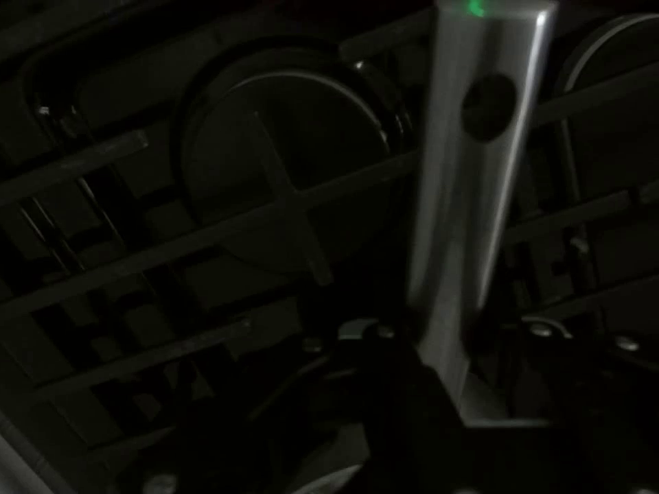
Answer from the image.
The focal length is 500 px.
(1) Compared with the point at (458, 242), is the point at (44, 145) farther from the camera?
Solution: yes
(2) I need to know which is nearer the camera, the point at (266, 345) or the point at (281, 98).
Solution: the point at (281, 98)
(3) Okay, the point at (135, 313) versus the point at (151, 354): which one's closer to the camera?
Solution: the point at (151, 354)
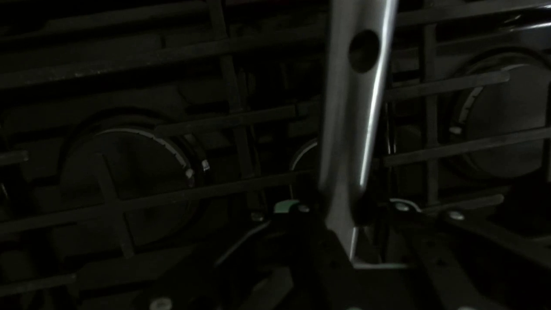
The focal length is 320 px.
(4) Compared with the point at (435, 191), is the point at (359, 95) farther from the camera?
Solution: no
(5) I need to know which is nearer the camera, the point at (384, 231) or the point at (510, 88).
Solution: the point at (384, 231)
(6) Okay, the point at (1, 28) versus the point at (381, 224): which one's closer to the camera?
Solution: the point at (381, 224)
